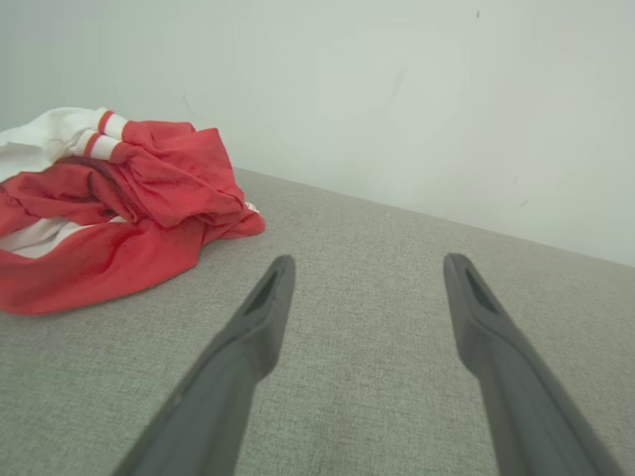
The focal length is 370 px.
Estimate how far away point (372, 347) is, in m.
0.26
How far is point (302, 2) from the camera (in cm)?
51.2
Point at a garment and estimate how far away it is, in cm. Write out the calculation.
Position in the image: (87, 217)
Opposite edges: (28, 123), (107, 300)
Apparent size = sqrt((107 - 28)**2 + (300 - 123)**2) = 194 px
Physical size ~ 11.6 cm
Depth = focal length * physical size / apparent size = 370 * 11.6 / 194 = 22.1 cm
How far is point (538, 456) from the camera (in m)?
0.06
